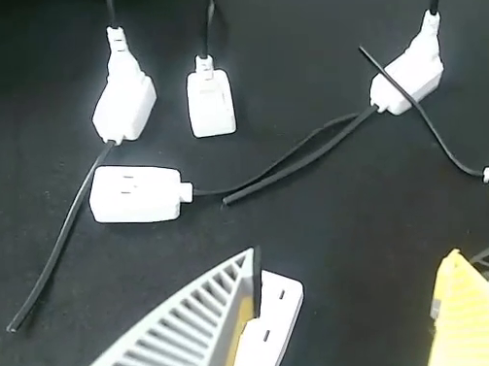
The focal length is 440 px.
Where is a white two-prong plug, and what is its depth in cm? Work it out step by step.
Position in the image: (211, 108)
Opposite edges: (203, 58), (215, 135)
Size in pixels = √((215 - 203)² + (135 - 58)²) = 78 px
True size ≈ 5.1 cm
Distance = focal length · true size / size in pixels = 440 · 5.1 / 78 = 28.8 cm
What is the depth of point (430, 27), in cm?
28.8
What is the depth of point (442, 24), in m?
0.37
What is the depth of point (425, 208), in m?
0.27
